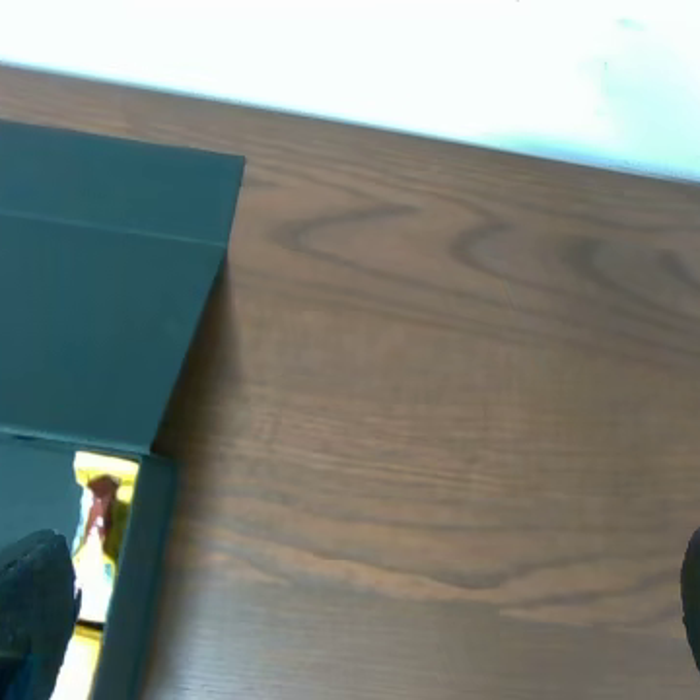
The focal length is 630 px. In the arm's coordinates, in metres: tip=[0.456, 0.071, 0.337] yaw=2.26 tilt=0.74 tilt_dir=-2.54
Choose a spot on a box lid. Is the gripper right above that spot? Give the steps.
Box lid: at (22, 337)
Going straight down, the gripper lands at: (331, 554)
Error right in the image ≈ -0.197 m
Error up in the image ≈ 0.127 m
Image right, in the arm's axes = (cos(yaw), sin(yaw)) = (cos(2.26), sin(2.26)) = (-0.636, 0.772)
Image up, in the arm's axes = (-sin(yaw), cos(yaw)) = (-0.772, -0.636)
Move = error right × image right + error up × image up = -0.197 × (-0.636, 0.772) + 0.127 × (-0.772, -0.636) = (0.027, -0.233) m
Goal = tip + move = (0.456, 0.071) + (0.027, -0.233) = (0.483, -0.162) m
Length of the move = √(0.027² + (-0.233)²) = 0.235 m
Lined up (within 0.02 m)? 0.235 ≥ 0.02, so no
